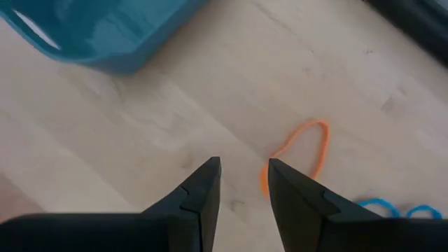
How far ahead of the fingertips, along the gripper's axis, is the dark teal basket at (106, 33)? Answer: 10.1 cm more.
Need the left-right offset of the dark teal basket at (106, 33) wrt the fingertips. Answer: 10.6 cm left.
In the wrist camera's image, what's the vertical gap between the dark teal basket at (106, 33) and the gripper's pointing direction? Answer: It's 6.2 cm up.
